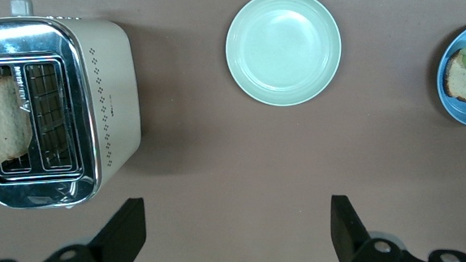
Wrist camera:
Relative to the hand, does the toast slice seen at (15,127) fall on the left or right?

Left.

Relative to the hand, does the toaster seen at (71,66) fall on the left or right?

Left.

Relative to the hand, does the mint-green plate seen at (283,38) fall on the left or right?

Right.

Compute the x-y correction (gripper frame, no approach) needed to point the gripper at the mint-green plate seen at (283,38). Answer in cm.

Right by 5.1 cm, then up by 10.9 cm.

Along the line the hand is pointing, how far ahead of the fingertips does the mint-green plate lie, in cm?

Approximately 40.2 cm.

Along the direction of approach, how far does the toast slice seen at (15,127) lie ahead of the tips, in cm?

Approximately 22.3 cm.

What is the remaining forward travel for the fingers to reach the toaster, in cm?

Approximately 22.1 cm.

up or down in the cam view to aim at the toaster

Up.

